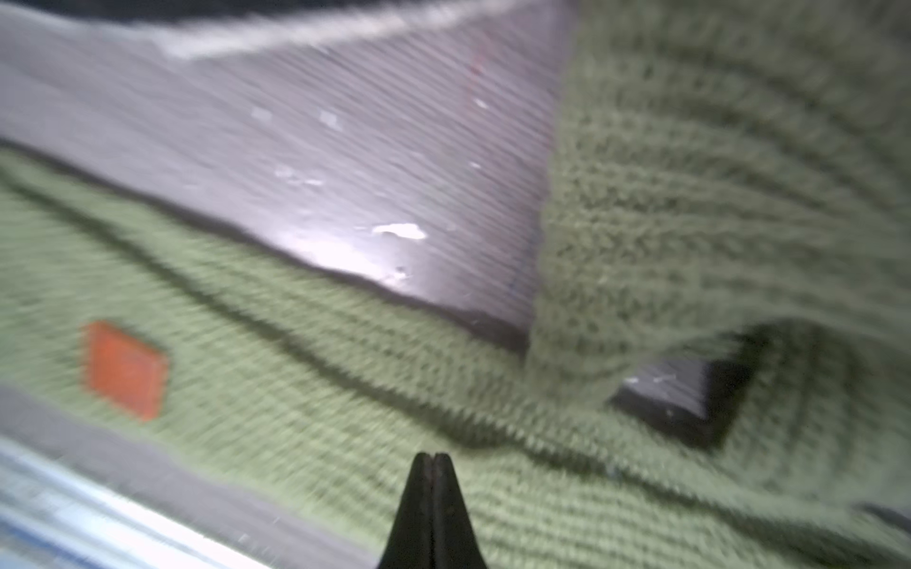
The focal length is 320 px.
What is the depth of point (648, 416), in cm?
11.2
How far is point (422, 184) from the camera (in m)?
0.097
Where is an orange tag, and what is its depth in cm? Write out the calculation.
Location: (125, 366)
Endpoints: (87, 350), (163, 393)
Span in pixels = sqrt((163 - 87)**2 + (393 - 350)**2) = 87 px
Actual span ~ 3.3 cm
Distance = focal length * actual span / span in pixels = 320 * 3.3 / 87 = 12.1 cm
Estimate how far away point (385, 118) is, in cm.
9.2
